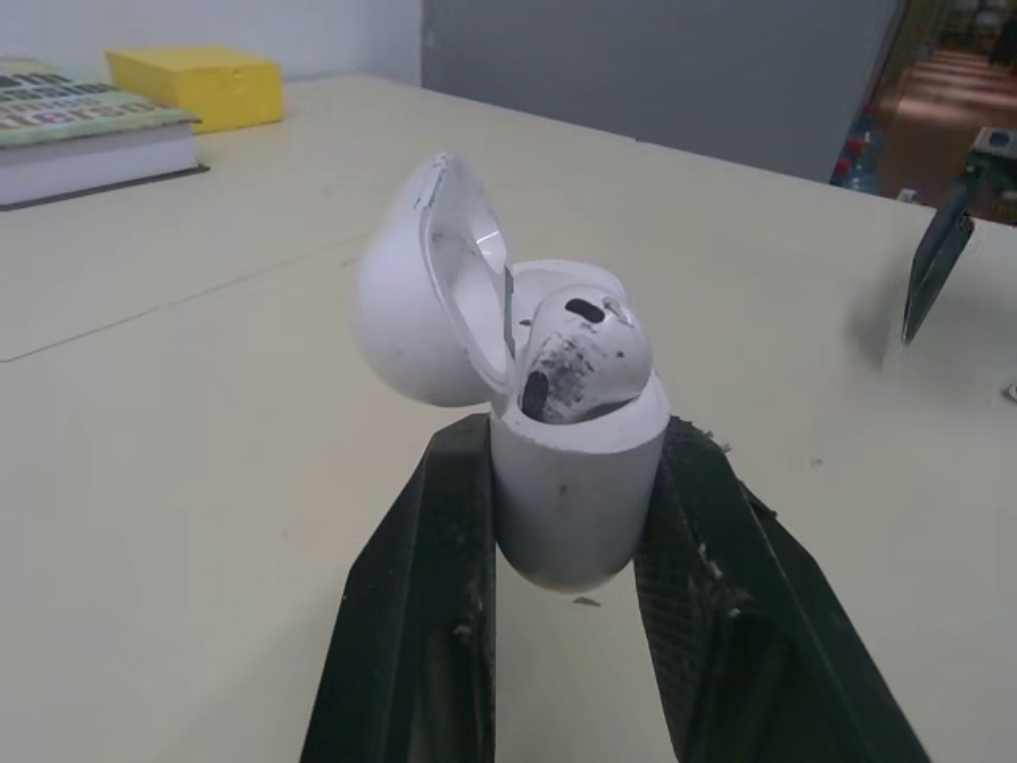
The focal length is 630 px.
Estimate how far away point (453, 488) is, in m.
0.067
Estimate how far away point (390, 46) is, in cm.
82.1
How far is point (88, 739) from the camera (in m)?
0.130
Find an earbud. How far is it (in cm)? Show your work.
Location: (588, 361)
Edge pixels: (526, 349), (652, 364)
Apparent size = √((652 − 526)² + (364 − 349)²) = 127 px
Physical size ≈ 1.4 cm
Distance from the camera = focal length × physical size / apparent size = 630 × 1.4 / 127 = 6.9 cm
